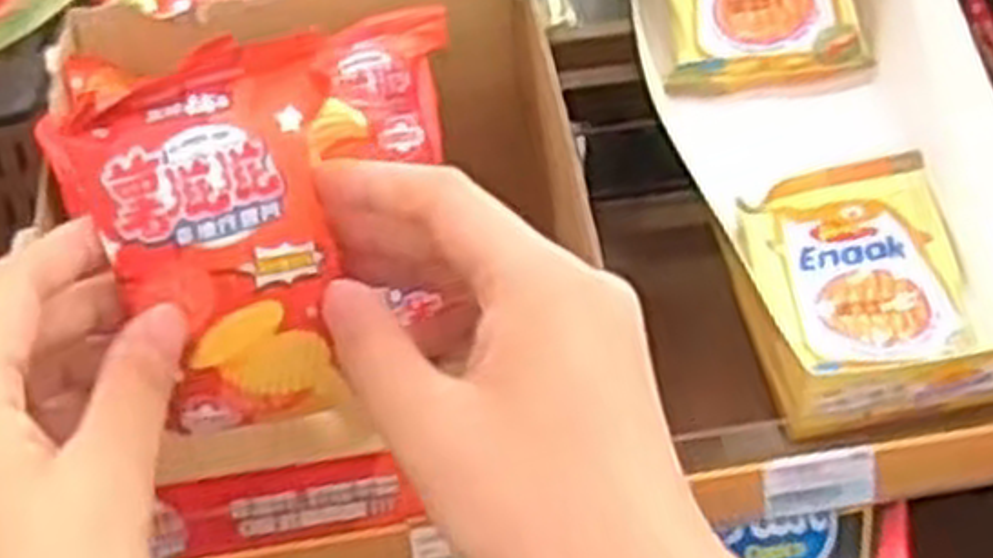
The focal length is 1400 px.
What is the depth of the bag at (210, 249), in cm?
40.2
